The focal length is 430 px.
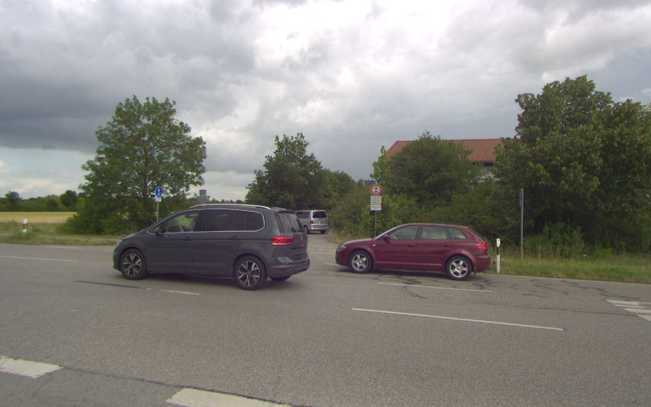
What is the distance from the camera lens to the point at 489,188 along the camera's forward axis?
24.1m

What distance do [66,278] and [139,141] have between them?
2360cm

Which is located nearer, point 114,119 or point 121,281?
point 121,281

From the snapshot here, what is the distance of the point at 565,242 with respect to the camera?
20.3 m

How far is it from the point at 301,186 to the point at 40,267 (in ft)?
102

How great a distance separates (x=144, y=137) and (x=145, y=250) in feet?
61.0

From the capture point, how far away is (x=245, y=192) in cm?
4265

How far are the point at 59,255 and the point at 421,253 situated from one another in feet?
35.1

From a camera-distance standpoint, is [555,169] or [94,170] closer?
[555,169]

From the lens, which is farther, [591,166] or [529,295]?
[591,166]

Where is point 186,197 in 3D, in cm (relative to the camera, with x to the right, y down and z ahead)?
(-935, -36, 2843)

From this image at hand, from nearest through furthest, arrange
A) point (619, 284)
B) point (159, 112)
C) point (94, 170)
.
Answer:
point (619, 284) → point (94, 170) → point (159, 112)

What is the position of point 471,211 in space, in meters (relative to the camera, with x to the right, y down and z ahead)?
(8.11, 0.44, 23.91)

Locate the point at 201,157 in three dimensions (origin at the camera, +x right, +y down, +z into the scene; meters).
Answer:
(-9.22, -3.24, 31.40)

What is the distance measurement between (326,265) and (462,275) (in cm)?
380

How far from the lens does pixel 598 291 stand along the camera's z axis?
932cm

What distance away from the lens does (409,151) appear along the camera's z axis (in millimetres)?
31811

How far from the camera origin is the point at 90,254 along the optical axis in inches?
528

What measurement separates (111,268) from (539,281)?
10.5 meters

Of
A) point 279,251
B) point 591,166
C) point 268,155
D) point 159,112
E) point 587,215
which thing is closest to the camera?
point 279,251

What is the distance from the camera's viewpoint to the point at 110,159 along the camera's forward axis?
25.9 metres

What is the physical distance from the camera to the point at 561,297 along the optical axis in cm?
836

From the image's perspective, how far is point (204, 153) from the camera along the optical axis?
28.5 metres
